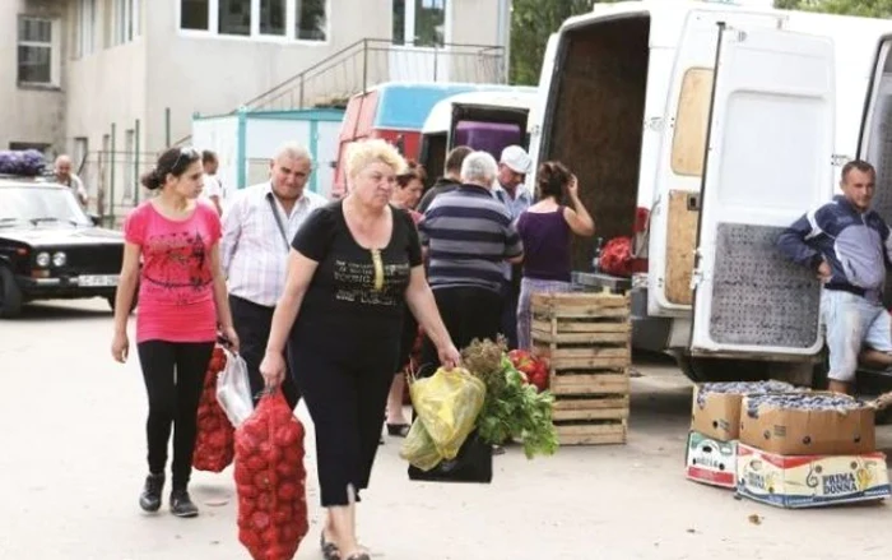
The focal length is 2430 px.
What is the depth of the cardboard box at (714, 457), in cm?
1371.6
